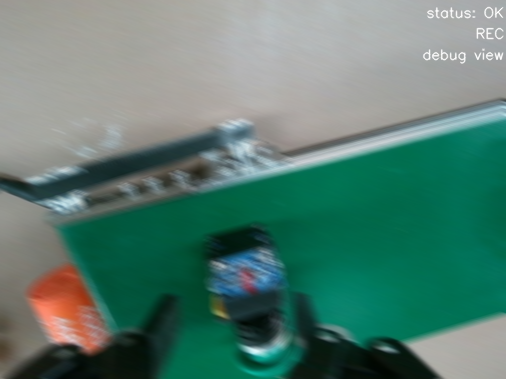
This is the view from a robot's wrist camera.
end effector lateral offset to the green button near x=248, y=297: right by 0.6 centimetres
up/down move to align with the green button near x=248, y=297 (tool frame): up by 1.0 centimetres
